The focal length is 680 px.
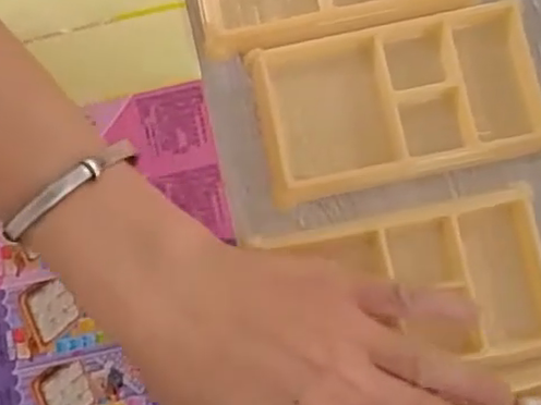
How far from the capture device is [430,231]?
320mm

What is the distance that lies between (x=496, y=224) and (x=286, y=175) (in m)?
0.102

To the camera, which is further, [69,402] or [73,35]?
[73,35]

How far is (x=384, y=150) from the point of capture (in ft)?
1.056

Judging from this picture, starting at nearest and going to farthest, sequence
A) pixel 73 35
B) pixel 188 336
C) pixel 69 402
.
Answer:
pixel 188 336 → pixel 69 402 → pixel 73 35

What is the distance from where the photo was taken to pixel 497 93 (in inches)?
13.55

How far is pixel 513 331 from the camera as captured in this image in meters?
0.312

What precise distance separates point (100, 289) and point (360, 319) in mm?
100

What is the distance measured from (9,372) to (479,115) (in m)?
0.260

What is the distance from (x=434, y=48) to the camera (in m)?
0.339

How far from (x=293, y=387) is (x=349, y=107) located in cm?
14.3

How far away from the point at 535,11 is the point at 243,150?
0.164m

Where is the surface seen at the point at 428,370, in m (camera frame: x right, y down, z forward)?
(0.064, 0.069, 0.279)

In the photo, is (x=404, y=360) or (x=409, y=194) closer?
(x=404, y=360)

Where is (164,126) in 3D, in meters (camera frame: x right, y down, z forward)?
(-0.052, -0.037, 0.333)

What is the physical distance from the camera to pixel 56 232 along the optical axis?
0.248 meters

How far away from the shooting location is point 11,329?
0.319 meters

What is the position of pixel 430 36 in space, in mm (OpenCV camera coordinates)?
(79, -82, 338)

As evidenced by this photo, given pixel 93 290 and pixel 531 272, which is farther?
pixel 531 272

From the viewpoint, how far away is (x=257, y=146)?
0.334 metres

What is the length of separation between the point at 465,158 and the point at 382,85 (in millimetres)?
53

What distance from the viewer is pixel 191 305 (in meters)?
0.250

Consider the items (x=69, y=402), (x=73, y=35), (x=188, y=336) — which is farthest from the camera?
(x=73, y=35)
